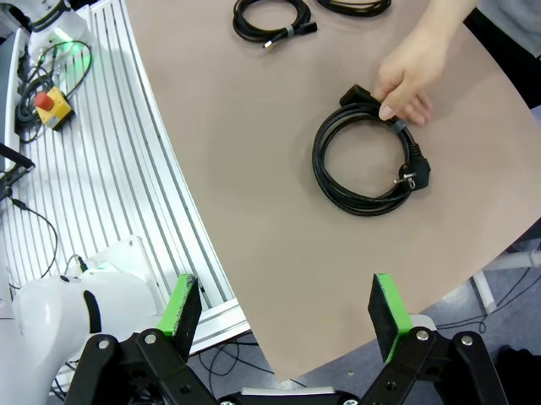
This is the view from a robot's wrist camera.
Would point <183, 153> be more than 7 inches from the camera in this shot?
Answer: Yes
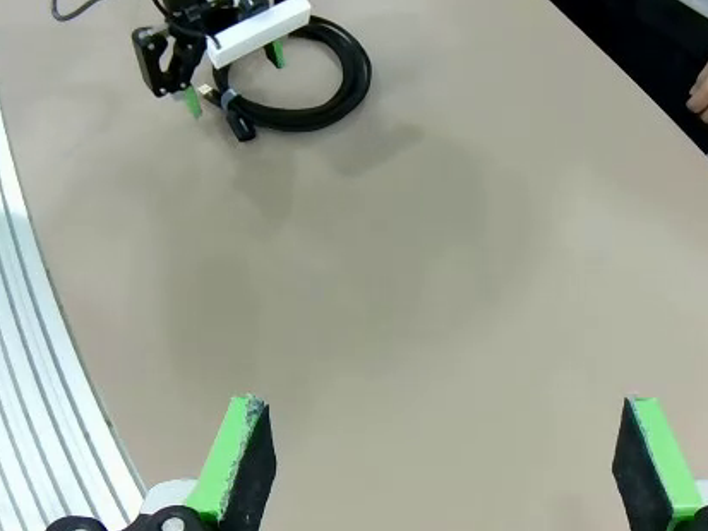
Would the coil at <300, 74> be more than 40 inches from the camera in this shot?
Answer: No
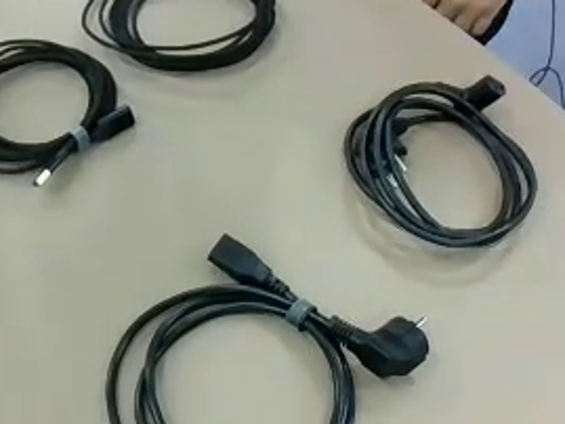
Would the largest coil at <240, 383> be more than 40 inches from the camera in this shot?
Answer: No
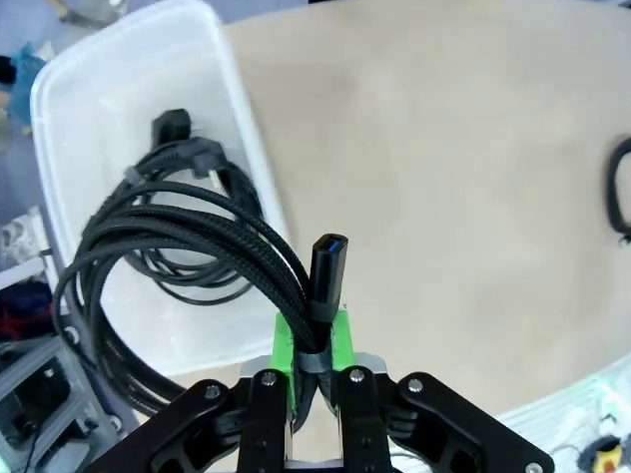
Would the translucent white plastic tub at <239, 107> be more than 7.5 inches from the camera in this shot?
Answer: Yes
